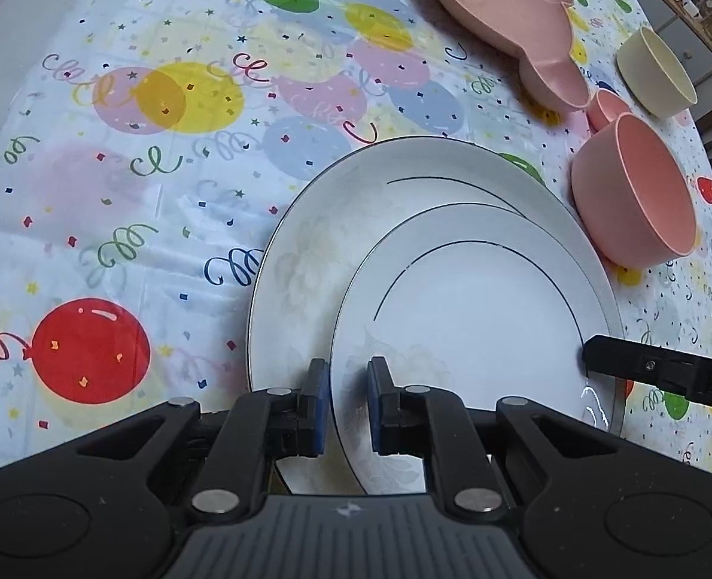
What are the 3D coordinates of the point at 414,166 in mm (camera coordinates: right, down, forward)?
(27, -55, 197)

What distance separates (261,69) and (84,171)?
0.357ft

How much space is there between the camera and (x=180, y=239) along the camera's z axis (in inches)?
6.99

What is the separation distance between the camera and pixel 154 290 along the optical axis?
0.168m

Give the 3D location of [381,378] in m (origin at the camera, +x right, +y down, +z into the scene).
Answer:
(0.008, 0.027, 0.135)

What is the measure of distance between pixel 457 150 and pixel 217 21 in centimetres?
15.4

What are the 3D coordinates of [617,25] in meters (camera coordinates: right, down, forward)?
(0.379, -0.369, 0.477)

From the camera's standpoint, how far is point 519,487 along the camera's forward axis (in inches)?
3.02

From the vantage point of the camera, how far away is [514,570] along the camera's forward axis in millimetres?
47

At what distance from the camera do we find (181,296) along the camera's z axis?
172mm

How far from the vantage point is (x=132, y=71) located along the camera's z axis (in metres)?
0.187

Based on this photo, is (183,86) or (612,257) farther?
(612,257)

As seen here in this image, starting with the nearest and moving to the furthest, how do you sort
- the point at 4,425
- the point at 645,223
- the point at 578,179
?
the point at 4,425
the point at 645,223
the point at 578,179

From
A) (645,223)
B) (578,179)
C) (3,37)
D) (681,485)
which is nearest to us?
(681,485)

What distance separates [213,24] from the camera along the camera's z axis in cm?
21.2

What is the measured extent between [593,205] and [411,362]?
18.1 centimetres

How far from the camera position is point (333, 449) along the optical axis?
0.153 m

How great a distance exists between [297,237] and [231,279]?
0.037 meters

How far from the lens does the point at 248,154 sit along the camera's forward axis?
20.1 cm

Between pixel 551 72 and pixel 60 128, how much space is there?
34.7cm

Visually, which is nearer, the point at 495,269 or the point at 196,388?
the point at 196,388

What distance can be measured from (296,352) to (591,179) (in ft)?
0.746

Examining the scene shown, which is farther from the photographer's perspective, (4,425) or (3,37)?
(3,37)
